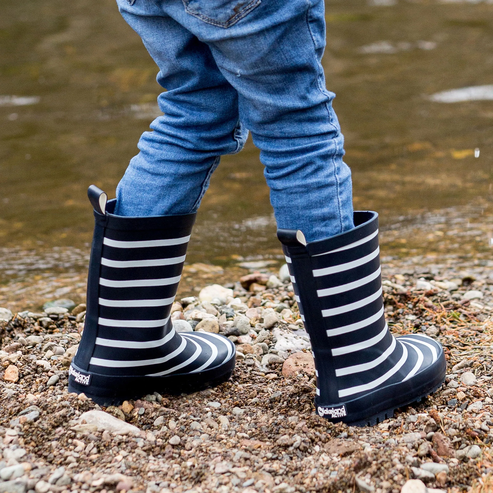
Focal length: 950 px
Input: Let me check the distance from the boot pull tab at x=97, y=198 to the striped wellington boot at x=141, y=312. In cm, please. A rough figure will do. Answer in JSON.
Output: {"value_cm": 13}
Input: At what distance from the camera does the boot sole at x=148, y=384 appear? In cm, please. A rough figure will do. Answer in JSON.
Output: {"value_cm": 104}
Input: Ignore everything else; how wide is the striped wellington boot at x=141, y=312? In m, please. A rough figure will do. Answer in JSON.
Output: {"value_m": 0.15}
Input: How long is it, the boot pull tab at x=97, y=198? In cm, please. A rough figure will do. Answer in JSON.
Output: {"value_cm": 3}
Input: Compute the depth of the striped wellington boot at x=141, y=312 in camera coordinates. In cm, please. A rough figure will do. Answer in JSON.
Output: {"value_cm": 101}
